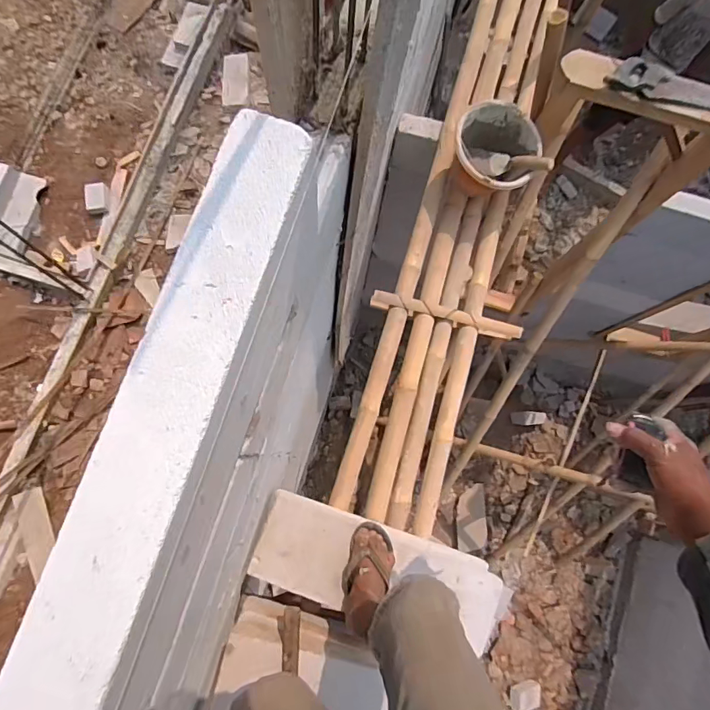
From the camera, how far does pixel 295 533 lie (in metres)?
1.150

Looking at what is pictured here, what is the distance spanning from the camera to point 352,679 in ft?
3.817

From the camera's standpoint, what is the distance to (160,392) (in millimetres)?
355

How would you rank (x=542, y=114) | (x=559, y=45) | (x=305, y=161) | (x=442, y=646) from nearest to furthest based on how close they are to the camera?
1. (x=305, y=161)
2. (x=442, y=646)
3. (x=559, y=45)
4. (x=542, y=114)

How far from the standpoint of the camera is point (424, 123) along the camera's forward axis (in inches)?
65.60

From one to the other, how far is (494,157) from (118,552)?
1.514 metres

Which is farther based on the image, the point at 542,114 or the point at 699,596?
the point at 542,114

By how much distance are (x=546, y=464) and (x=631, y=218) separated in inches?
53.15

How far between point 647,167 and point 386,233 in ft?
4.435

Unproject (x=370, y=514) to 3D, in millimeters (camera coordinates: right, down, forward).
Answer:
(47, 475, 1363)

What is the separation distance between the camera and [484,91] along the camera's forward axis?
1.662 m

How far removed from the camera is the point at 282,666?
1.019 metres

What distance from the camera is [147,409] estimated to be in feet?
1.157

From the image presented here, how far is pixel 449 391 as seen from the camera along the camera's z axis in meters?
1.435

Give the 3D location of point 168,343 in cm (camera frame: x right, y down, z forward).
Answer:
(-14.7, -0.8, 36.2)

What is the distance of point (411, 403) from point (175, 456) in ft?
3.660

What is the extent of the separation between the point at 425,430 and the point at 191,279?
113.1cm

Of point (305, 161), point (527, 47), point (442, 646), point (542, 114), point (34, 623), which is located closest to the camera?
point (34, 623)

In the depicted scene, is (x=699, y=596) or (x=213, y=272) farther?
(x=699, y=596)

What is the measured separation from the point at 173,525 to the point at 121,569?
4.4 cm

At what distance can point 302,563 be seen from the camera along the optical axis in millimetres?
1145

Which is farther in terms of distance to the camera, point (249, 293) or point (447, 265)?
point (447, 265)

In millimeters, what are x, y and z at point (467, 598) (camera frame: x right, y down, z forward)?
(285, 618, 1156)
